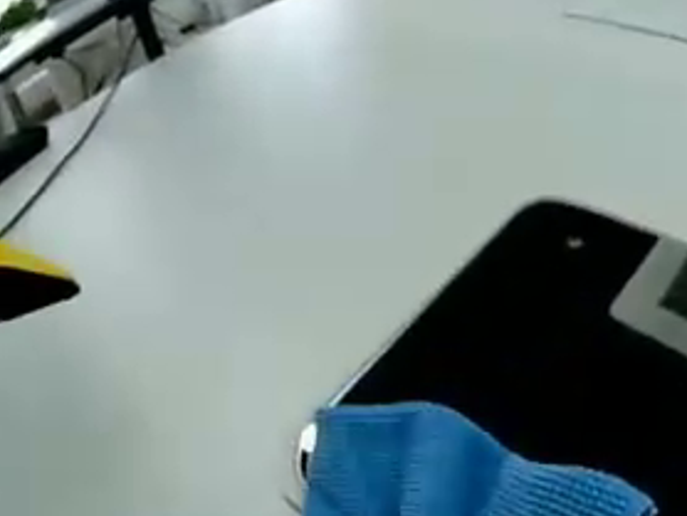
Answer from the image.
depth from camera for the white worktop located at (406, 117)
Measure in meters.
Approx. 0.313 m
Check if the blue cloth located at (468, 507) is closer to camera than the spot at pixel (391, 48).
Yes
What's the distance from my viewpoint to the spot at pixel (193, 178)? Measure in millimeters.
Approx. 324 mm
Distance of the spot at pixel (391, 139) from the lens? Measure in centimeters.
Approx. 29.6 cm
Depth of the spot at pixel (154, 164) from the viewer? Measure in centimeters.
Approx. 36.3 cm
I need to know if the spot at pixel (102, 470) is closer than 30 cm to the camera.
Yes
